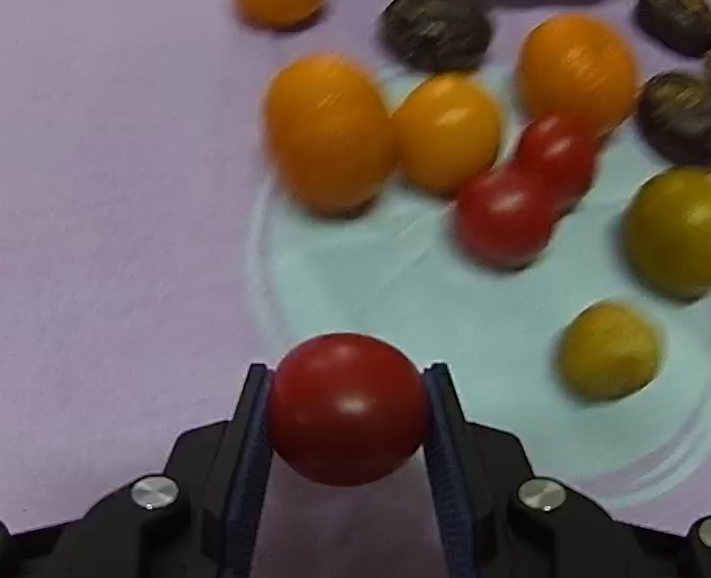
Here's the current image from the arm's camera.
<question>I want to know how far point [252, 373] is from the camera. Use centimetres.</question>
<answer>about 11.4cm</answer>
<question>Give me the range from the camera to point [333, 116]. Use centimetres.</question>
<answer>about 15.2cm</answer>
<question>How far back from the lens is point [340, 561], in centimetres?</question>
<answer>about 13.1cm</answer>
<question>Which has more distance from the camera: point [618, 171] or point [417, 361]?</question>
<answer>point [618, 171]</answer>
<question>Tell me the distance from the viewpoint to point [472, 514]. Use centimetres.</question>
<answer>about 8.0cm</answer>
<question>distance camera point [418, 558]
Use centimetres.</question>
<answer>about 13.3cm</answer>
<question>Now find how far point [333, 116] is from point [618, 171]. Use centimetres.</question>
<answer>about 11.2cm</answer>
